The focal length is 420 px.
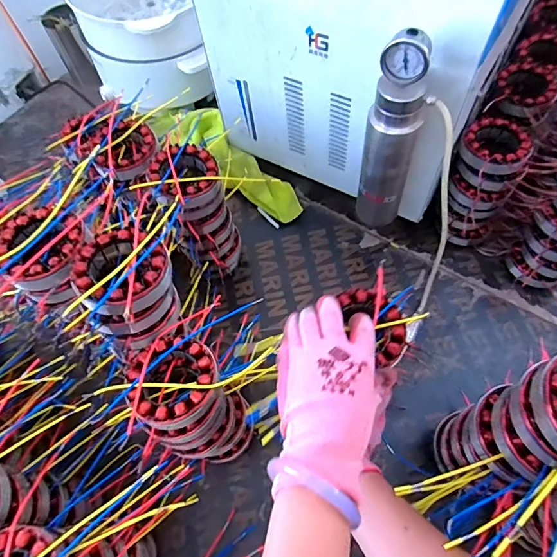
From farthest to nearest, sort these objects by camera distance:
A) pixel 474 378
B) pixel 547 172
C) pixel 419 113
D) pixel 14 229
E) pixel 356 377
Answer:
pixel 474 378, pixel 547 172, pixel 419 113, pixel 14 229, pixel 356 377

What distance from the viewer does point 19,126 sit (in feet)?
2.856

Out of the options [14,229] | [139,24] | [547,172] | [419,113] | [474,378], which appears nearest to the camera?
[14,229]

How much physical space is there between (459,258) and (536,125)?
0.692ft

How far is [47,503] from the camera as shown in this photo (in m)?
0.430

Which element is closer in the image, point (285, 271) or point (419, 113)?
point (419, 113)

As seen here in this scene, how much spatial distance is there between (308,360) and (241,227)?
1.465ft

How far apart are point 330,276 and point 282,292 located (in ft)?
0.277

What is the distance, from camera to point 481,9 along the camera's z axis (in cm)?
38.7

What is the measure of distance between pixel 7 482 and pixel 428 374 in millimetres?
517

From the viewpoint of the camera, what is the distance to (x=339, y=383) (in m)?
0.314

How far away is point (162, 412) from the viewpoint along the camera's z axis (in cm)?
37.7

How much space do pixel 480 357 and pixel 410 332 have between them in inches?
4.16

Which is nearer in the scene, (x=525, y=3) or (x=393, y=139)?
(x=393, y=139)

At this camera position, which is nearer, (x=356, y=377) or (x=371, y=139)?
(x=356, y=377)

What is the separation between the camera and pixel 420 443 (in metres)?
0.561

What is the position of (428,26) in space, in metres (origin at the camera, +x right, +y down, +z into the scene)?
(0.152, -0.255, 0.421)

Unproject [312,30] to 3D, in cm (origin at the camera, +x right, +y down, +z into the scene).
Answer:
(4.0, -28.8, 48.3)

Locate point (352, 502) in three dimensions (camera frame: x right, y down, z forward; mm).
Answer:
(47, 142, 265)

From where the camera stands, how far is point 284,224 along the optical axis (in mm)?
718

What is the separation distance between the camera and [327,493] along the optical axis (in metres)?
0.262

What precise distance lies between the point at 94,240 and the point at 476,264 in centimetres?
55.1

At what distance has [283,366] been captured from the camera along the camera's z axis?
0.340 meters
